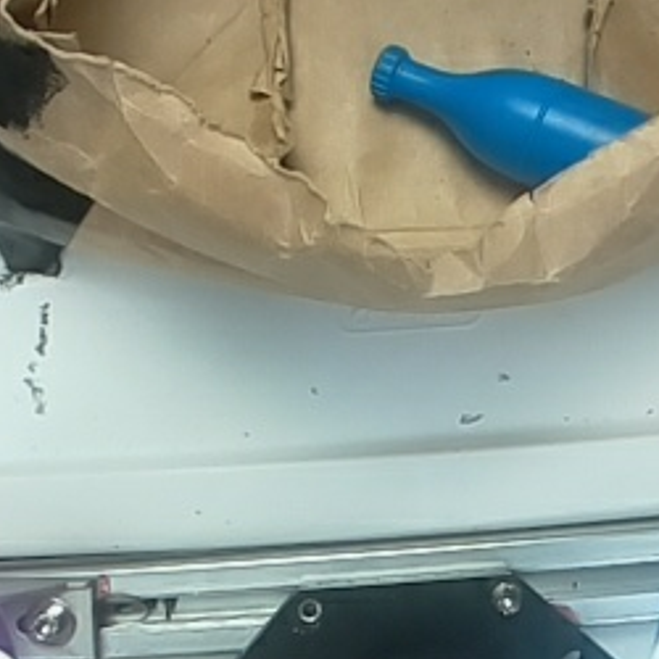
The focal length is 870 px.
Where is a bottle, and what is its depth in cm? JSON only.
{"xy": [528, 125], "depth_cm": 25.9}
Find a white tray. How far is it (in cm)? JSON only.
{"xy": [125, 401], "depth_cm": 28.5}
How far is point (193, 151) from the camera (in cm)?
16.2
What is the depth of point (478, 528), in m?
0.278
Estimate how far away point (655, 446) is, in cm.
27.7
